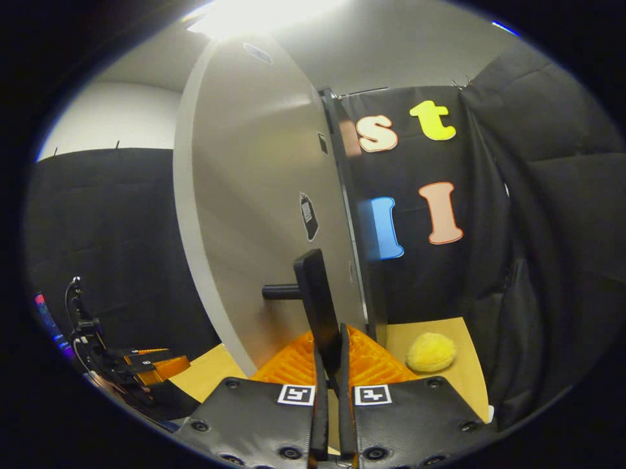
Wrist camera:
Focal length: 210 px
1. What's the z-distance of the spot at pixel (231, 165) from the camera? Answer in millimetres.
about 113 mm
2. Which is closer: the spot at pixel (368, 311), the spot at pixel (253, 357)?
the spot at pixel (253, 357)
3. Find the distance between the spot at pixel (240, 260) and the camera. Answer in millimetres.
about 112 mm
4. Range to the spot at pixel (439, 266)? Answer in millimetres.
about 848 mm
5. The spot at pixel (377, 198) — depth? Answer in millimetres.
about 916 mm
6. Depth estimate for the spot at pixel (252, 315), please. Answer in millimetres.
about 109 mm
